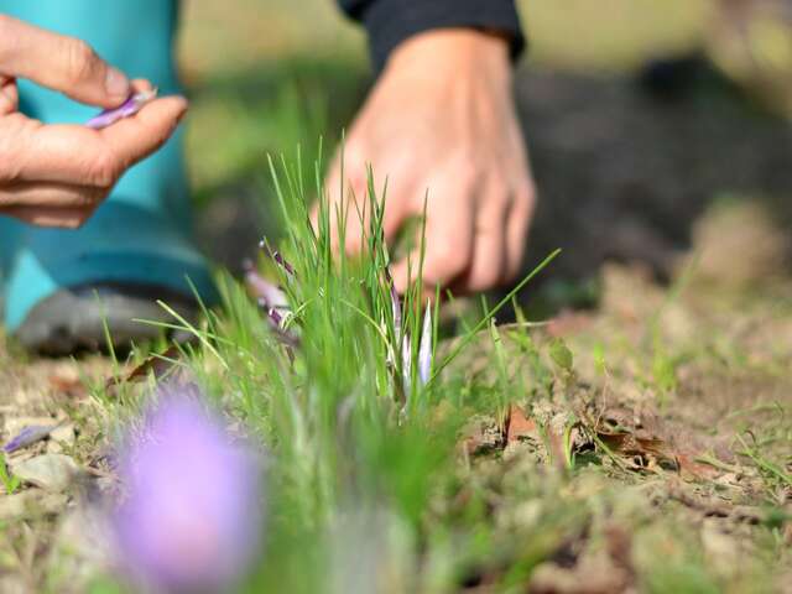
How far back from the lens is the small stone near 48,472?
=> 601 mm
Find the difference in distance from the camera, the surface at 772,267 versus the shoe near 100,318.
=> 278 mm
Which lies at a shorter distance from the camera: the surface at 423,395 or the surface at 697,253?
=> the surface at 423,395
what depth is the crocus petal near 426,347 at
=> 619 mm
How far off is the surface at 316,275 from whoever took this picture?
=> 602 mm
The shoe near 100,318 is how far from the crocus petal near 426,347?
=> 207 mm
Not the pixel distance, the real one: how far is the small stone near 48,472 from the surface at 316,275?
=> 134 mm
